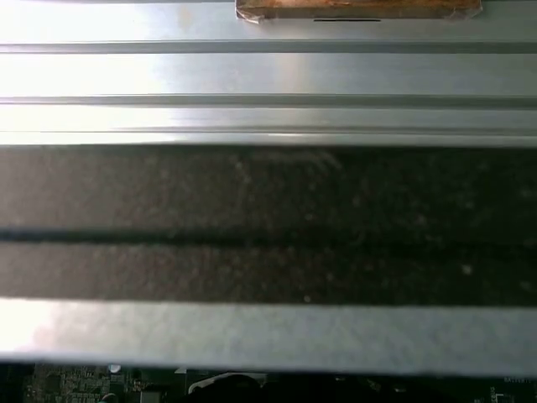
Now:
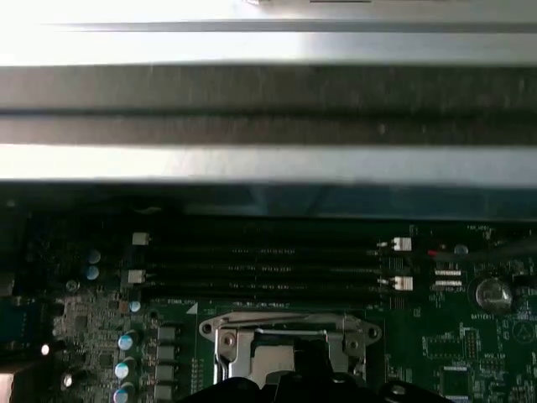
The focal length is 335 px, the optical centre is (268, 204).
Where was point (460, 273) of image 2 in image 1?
hidden
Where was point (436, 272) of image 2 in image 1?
hidden
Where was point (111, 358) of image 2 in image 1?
out of view
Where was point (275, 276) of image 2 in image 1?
hidden
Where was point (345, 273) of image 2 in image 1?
hidden
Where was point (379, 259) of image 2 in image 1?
hidden
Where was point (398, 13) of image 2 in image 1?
[410, 32]
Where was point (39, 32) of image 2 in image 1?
[22, 53]
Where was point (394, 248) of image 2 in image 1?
hidden
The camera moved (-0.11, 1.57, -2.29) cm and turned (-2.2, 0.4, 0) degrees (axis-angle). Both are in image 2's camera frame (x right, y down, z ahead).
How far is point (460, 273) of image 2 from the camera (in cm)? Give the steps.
Same point in image 1: hidden, so can't triangulate
Depth by eye ≈ 19.1 cm
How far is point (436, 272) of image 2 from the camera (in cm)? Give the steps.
Same point in image 1: hidden, so can't triangulate
Depth by eye ≈ 19.2 cm
